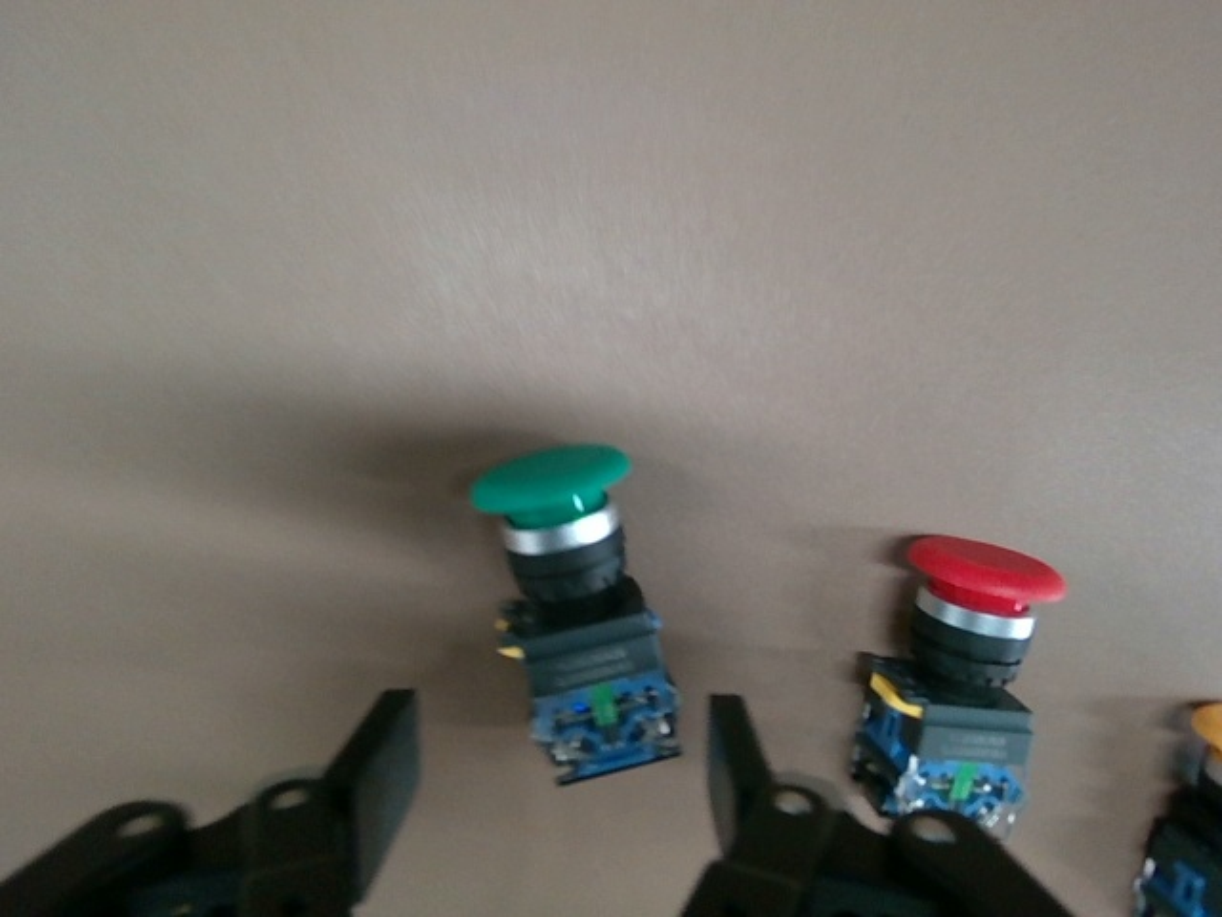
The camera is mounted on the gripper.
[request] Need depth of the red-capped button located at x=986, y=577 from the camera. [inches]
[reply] Its depth is about 7.4 in.
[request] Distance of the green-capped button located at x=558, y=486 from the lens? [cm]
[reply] 17.0 cm.
